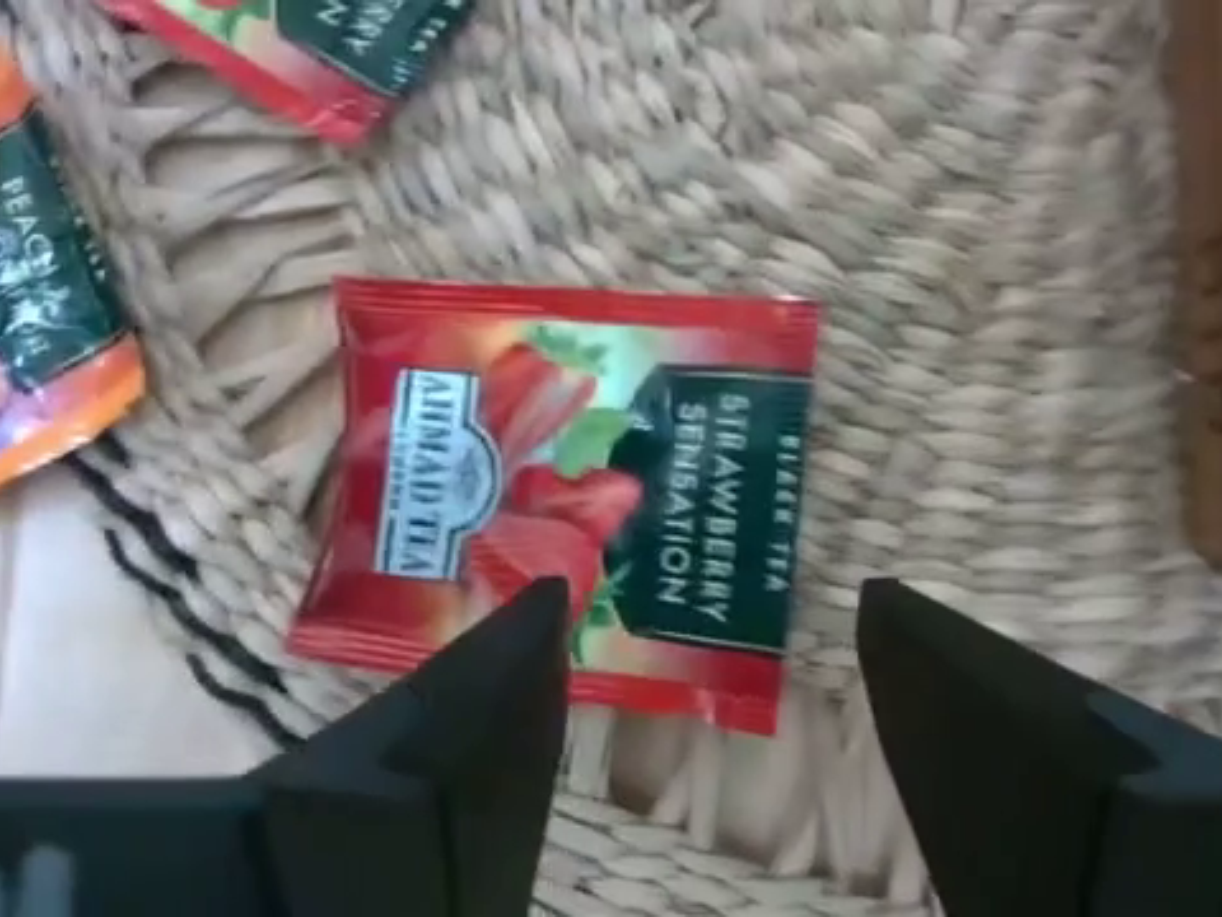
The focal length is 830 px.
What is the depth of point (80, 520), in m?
0.142
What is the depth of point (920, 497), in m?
0.132
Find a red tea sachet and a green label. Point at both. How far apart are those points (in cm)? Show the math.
Red tea sachet: at (579, 419), depth ~ 12.7 cm
Green label: at (31, 301), depth ~ 13.6 cm
Gap across the image ~ 9.4 cm
Depth gap = 13.6 - 12.7 = 0.9 cm
Distance = sqrt(gap across the image**2 + depth gap**2) = sqrt(9.4**2 + 0.9**2) = 9.4 cm
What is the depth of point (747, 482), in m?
0.125
